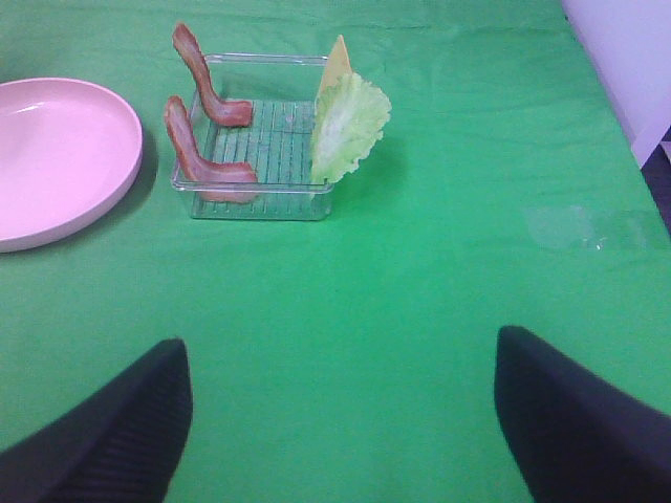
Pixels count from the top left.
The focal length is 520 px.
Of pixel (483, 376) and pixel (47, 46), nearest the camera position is pixel (483, 376).
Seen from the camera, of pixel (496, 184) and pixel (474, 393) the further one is pixel (496, 184).
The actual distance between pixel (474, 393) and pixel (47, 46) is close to 571 millimetres.
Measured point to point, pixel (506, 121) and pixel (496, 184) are 98 millimetres apart.
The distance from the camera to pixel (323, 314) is 396 millimetres.
